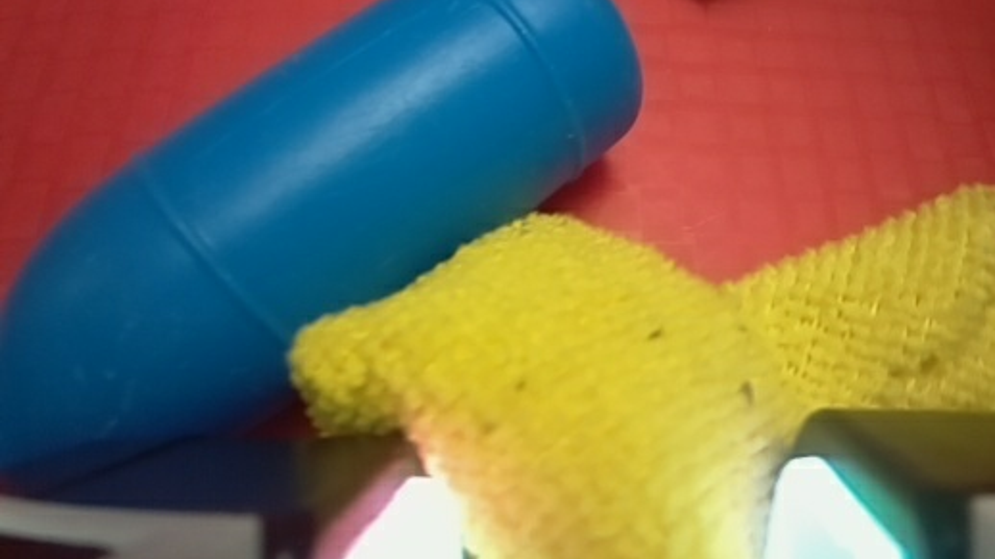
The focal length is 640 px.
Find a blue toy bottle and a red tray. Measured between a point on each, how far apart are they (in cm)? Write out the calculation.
Blue toy bottle: pixel (429, 121), depth ≈ 6.9 cm
Red tray: pixel (876, 60), depth ≈ 12.0 cm
Offset across the image ≈ 7.7 cm
Depth offset = 12.0 - 6.9 = 5.1 cm
Distance = sqrt(offset across the image^2 + depth offset^2) = sqrt(7.7^2 + 5.1^2) = 9.2 cm
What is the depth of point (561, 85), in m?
0.075
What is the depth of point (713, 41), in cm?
11.8
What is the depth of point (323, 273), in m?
0.066
